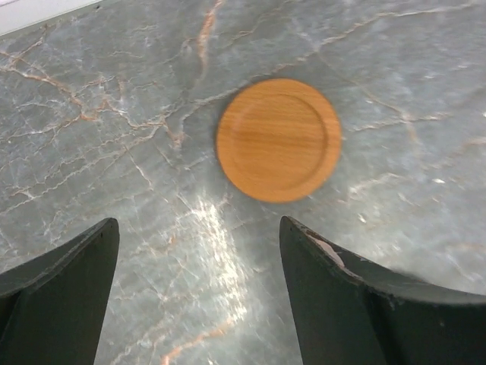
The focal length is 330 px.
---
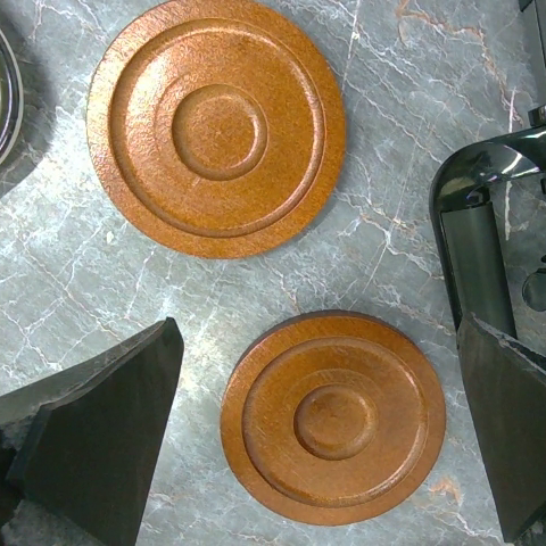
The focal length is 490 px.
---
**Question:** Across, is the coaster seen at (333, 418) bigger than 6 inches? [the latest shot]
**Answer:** no

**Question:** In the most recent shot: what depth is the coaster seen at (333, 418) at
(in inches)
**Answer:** 9.5 inches

